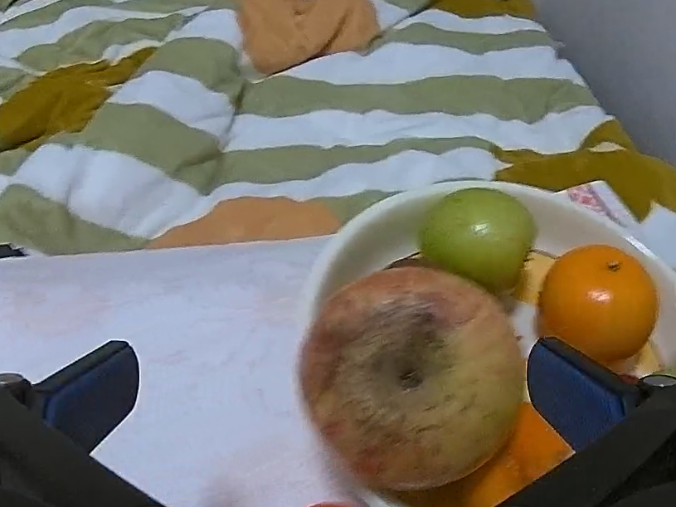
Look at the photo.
What's the depth to the apple near 414,374?
Answer: Seen from the camera, the apple near 414,374 lies at a depth of 17.5cm.
10cm wide hole, the apple near 414,374 pass or not
Return a boolean.
Answer: True
